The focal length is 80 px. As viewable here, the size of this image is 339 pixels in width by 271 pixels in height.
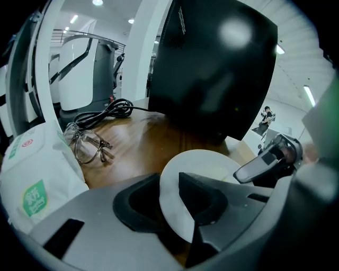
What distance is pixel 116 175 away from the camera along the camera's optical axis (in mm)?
143

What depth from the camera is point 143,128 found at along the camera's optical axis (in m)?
0.300

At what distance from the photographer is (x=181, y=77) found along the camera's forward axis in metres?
0.249

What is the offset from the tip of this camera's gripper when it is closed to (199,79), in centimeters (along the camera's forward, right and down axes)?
(12.7, 9.6, -24.7)

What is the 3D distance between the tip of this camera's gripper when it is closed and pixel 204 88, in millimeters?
286

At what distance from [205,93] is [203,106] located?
5.1 cm

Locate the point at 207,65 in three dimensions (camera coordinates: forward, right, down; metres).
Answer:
(0.203, 0.127, -0.232)

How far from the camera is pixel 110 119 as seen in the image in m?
0.298

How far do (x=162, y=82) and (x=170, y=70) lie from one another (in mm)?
53

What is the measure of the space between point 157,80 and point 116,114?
8.95 inches

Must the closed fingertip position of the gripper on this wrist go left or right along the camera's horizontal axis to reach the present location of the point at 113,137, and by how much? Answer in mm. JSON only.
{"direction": "left", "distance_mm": 189}

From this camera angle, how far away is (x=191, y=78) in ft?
0.796

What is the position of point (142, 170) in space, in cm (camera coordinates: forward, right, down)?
(17.1, -6.2, 8.3)

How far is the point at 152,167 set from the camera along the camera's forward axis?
18.2 centimetres

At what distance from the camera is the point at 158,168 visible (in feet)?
0.608

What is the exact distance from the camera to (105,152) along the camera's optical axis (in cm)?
18.0

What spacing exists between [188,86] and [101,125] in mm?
361

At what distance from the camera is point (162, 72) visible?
0.833 ft

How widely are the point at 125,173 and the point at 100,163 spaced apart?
73 mm

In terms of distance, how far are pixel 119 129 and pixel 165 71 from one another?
27.2 cm

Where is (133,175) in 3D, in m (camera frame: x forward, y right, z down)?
(0.154, -0.078, 0.090)
